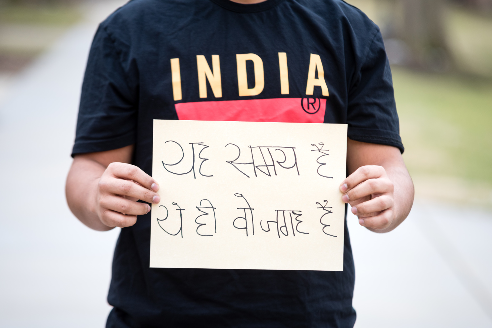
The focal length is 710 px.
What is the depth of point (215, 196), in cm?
103.2
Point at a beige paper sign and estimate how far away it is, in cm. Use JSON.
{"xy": [249, 195], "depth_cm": 103.5}
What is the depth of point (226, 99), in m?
1.066
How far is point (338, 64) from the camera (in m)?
1.071
